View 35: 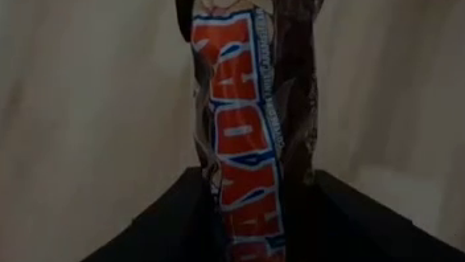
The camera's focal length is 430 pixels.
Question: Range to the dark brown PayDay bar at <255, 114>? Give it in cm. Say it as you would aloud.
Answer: eight centimetres

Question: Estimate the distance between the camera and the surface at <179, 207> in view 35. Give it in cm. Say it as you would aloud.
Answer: eight centimetres

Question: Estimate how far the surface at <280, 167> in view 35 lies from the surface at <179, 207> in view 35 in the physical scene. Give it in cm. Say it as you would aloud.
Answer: two centimetres

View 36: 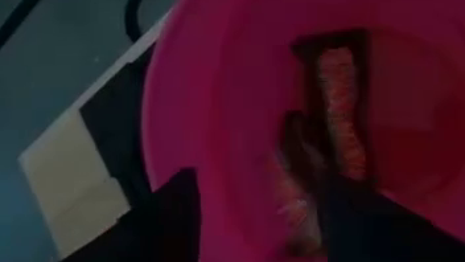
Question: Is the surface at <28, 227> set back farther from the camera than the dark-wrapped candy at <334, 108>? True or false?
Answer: true

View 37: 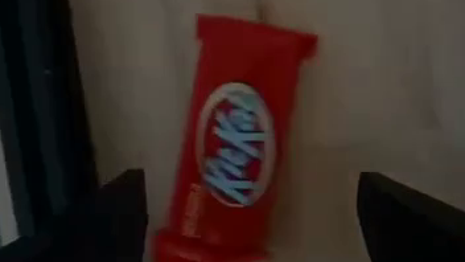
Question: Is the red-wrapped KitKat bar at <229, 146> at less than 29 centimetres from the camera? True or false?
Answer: true

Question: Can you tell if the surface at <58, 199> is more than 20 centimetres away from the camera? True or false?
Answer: false

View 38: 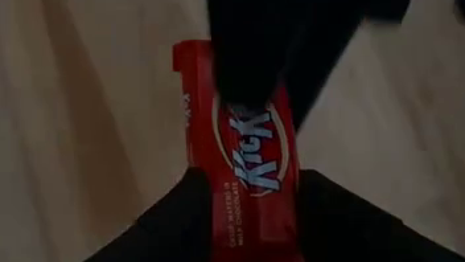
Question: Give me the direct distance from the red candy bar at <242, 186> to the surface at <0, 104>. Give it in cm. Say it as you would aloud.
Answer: fifteen centimetres

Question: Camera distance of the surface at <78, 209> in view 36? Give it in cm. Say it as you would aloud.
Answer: thirty-six centimetres

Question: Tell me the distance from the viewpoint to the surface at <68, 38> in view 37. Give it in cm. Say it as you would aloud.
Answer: thirteen centimetres

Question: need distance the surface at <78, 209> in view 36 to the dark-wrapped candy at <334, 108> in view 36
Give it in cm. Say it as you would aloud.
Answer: twenty-four centimetres

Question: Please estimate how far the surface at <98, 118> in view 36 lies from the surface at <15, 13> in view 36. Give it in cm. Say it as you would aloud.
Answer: one hundred fifty-nine centimetres

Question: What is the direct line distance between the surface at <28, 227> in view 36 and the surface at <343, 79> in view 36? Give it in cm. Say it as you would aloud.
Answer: one hundred seventy-two centimetres

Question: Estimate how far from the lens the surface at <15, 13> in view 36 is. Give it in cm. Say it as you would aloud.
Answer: one hundred sixty-five centimetres

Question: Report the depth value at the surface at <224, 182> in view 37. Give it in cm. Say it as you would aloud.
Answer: twelve centimetres

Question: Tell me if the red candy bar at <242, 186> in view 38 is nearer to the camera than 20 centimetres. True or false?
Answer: true

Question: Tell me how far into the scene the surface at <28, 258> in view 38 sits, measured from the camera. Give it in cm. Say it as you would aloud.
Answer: eighteen centimetres

